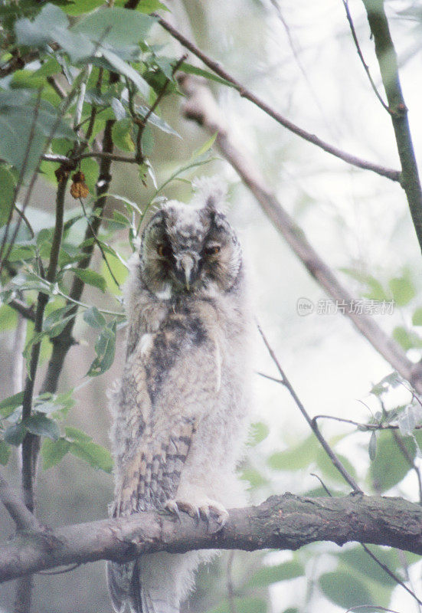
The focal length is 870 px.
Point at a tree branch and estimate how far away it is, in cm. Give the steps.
Location: (273, 112)
Edge pixels: (154, 15), (400, 178)
Span in pixels = √((400 − 154)² + (178 − 15)²) = 295 px
Real span ≈ 23.0 cm
Distance from the camera = focal length × real span / span in pixels = 870 × 23.0 / 295 = 67.8 cm
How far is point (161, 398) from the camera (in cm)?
75.3
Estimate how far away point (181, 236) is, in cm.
80.3
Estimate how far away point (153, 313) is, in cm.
79.9
